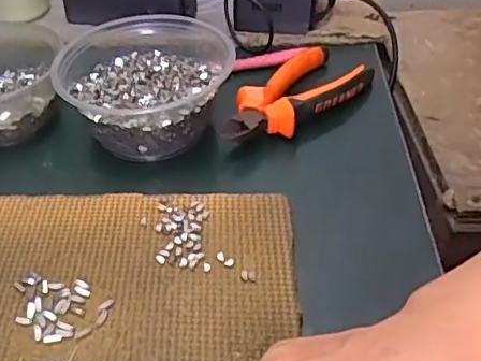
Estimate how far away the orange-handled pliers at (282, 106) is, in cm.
48.7
